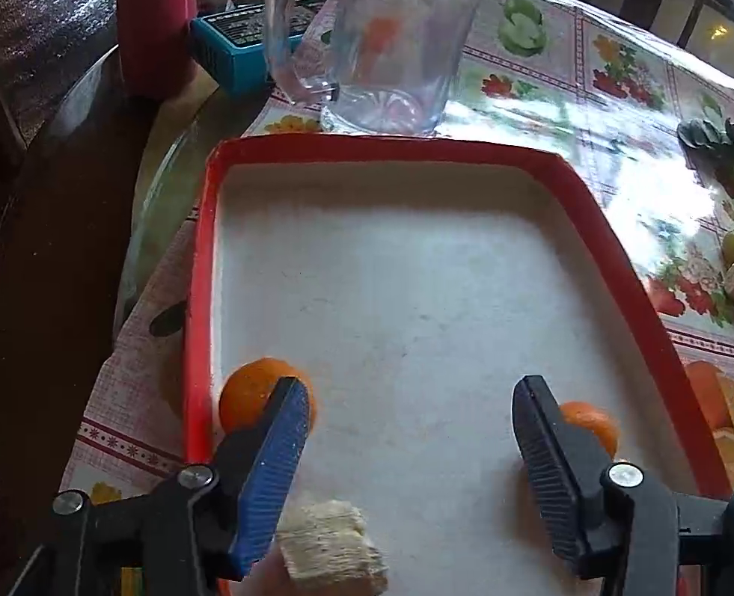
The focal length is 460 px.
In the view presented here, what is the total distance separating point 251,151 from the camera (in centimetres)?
22.5

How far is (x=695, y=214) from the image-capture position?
29.9cm

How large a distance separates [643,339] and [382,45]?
0.205 m

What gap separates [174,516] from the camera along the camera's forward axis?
0.069 meters

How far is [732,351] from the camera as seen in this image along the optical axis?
22.5 cm

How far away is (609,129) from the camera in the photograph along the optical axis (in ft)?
1.104

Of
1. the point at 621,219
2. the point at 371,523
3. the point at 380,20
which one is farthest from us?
the point at 621,219

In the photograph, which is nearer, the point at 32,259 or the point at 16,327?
the point at 16,327

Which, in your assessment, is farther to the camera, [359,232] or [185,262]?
[359,232]

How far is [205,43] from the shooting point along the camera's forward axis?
0.287 m

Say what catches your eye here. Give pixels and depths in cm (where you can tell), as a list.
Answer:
- red flask (154,14): 27.8 cm
- beige chunk (331,547): 12.1 cm
- blue box (229,46): 27.1 cm
- clear glass pitcher (394,14)
- red-rimmed white tray (197,300): 16.7 cm

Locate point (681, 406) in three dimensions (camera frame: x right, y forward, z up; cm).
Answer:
(14.5, 17.4, -5.4)

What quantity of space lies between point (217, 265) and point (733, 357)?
304 mm

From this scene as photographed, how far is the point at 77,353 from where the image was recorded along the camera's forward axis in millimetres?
201

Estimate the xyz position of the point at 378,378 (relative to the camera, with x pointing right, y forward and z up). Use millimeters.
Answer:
(5, 189, -33)

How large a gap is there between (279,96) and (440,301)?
18.9 centimetres

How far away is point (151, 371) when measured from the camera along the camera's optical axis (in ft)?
0.578

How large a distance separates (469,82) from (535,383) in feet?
0.995
